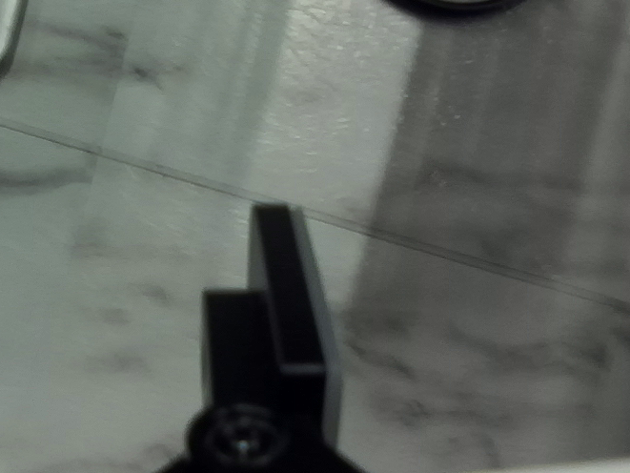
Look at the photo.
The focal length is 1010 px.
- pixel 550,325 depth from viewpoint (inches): 20.0
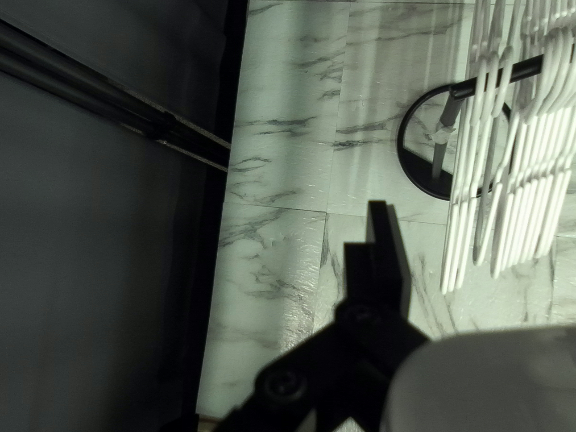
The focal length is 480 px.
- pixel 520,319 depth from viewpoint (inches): 23.9
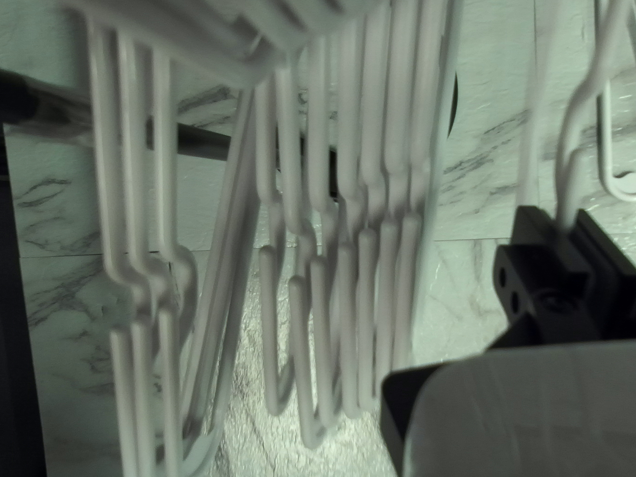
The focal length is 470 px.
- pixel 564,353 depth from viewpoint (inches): 3.1
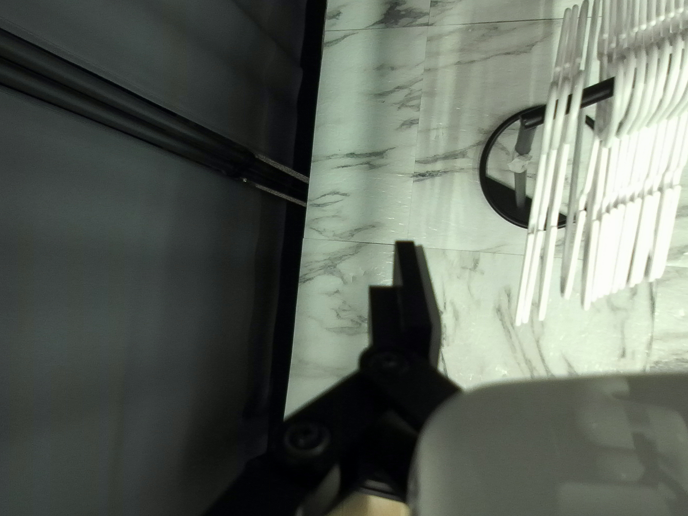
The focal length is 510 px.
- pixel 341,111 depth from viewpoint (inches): 30.3
